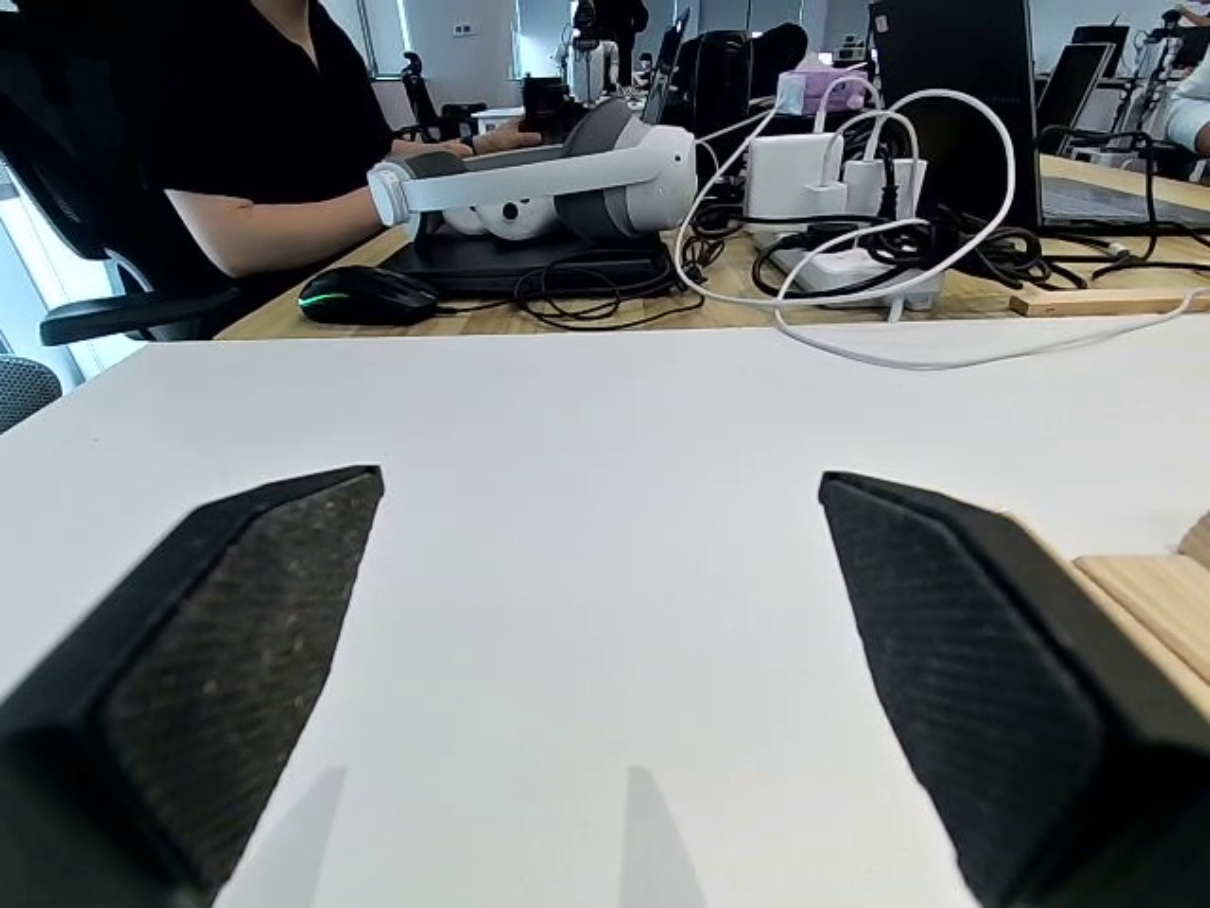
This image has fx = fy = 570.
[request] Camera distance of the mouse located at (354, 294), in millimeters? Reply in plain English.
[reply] Along the camera's viewing axis, the mouse located at (354, 294) is 467 mm out.
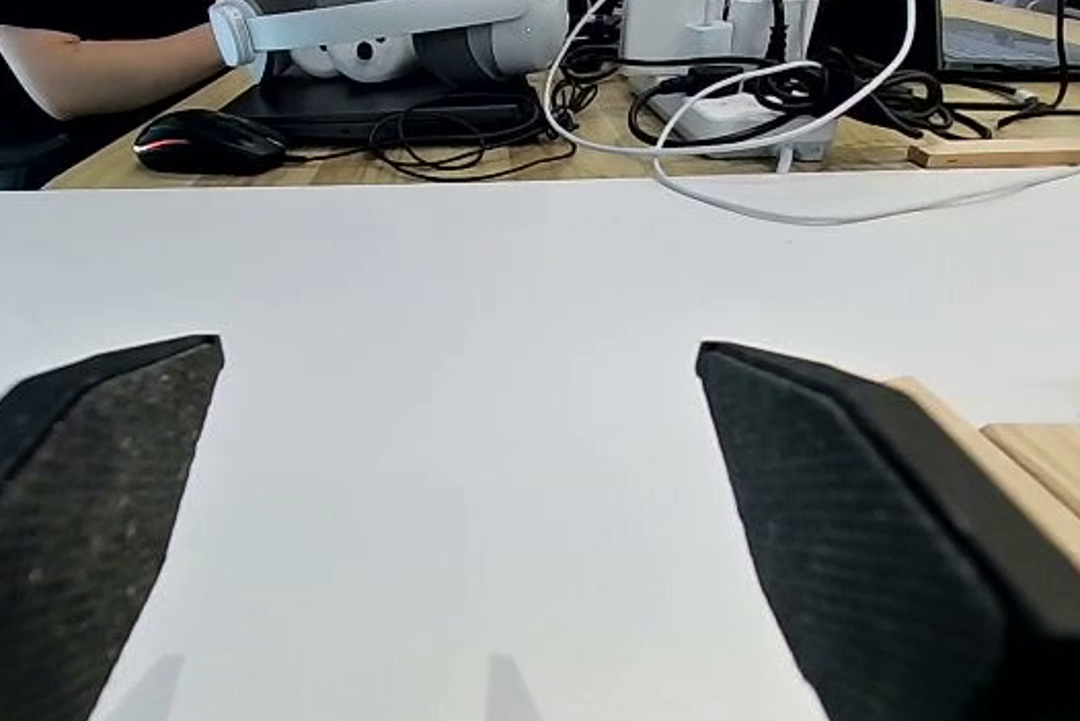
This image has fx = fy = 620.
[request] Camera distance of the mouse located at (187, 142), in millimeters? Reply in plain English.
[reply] Along the camera's viewing axis, the mouse located at (187, 142) is 471 mm out.
